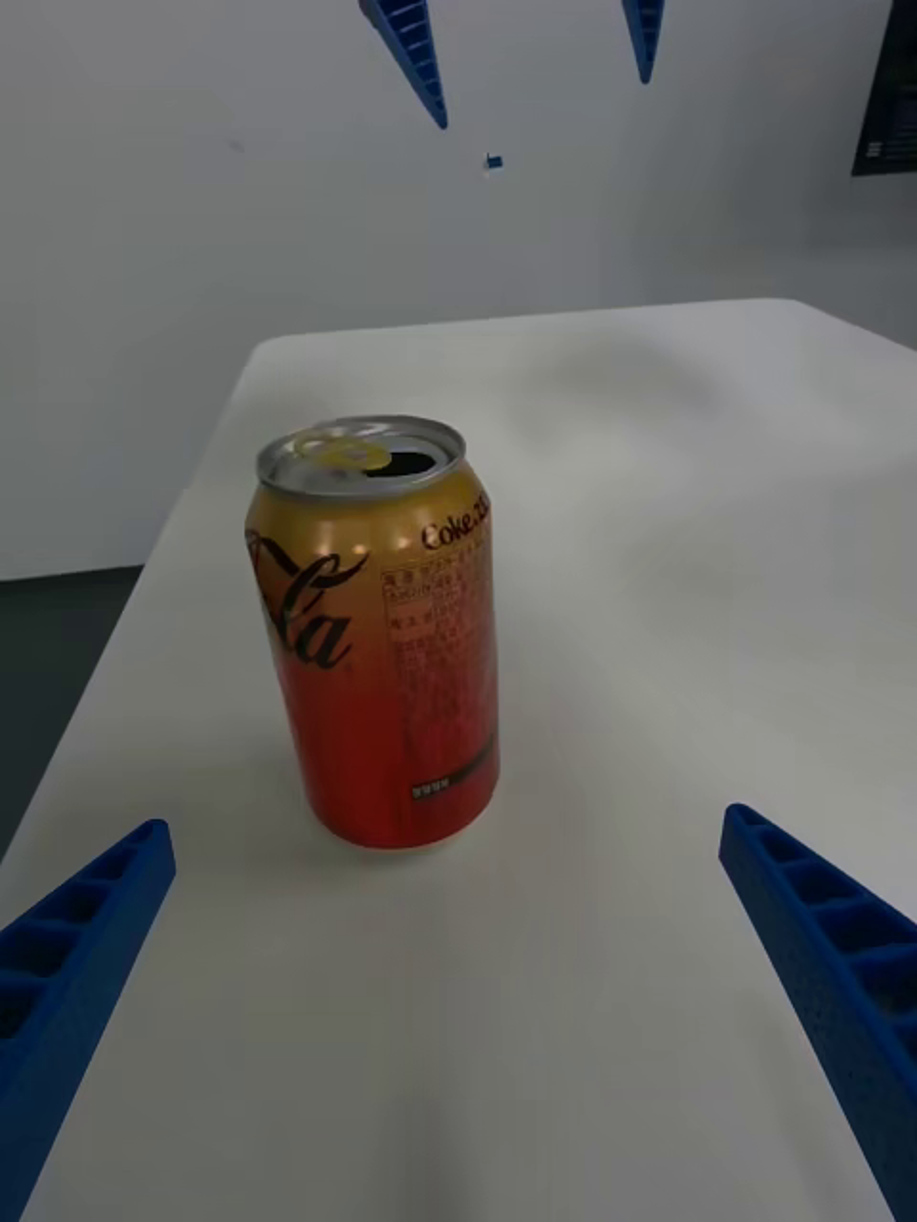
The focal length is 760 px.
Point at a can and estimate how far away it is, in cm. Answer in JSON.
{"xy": [373, 575], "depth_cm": 17.8}
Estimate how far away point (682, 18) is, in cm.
122.3
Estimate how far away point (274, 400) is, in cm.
65.3
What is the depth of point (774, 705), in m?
0.290
